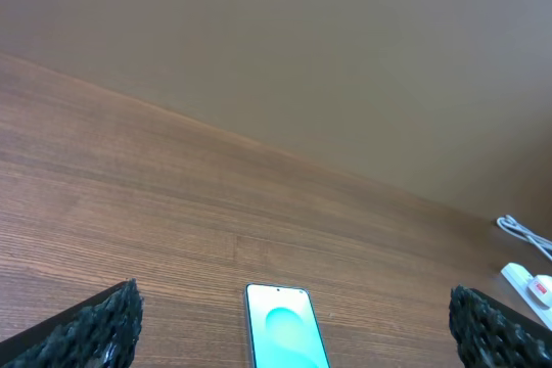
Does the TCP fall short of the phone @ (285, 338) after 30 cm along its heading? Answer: no
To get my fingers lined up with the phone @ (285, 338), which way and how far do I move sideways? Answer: It's 1.5 cm left.
